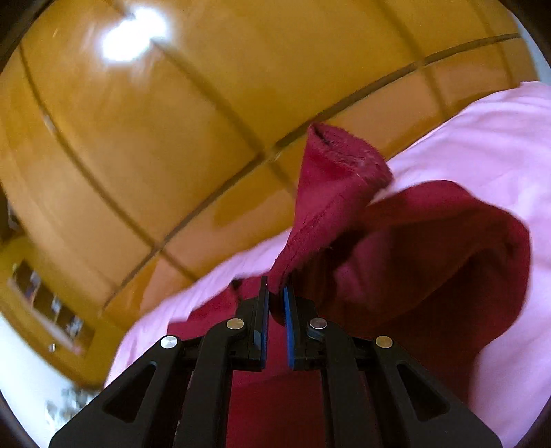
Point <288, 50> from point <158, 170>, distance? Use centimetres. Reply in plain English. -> Roughly 34.0 cm.
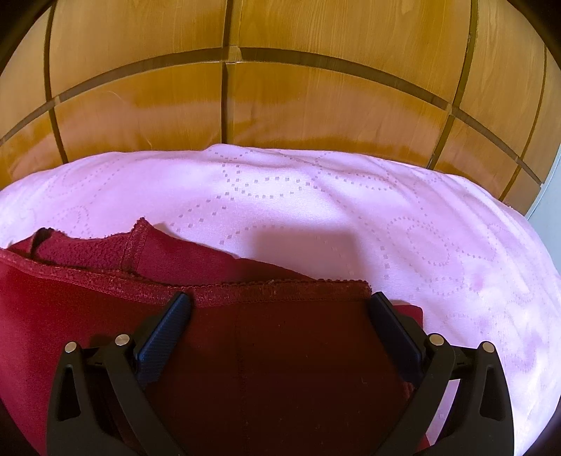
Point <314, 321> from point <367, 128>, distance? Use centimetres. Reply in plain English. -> Roughly 30.7 cm.
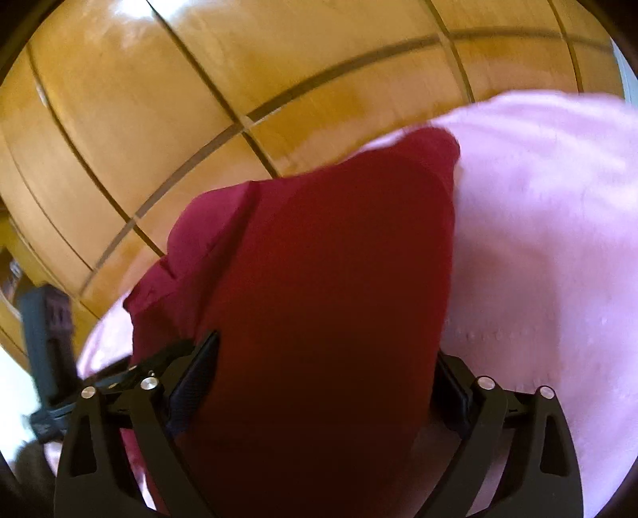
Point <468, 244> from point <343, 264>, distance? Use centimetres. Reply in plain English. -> Roughly 8.7 cm.
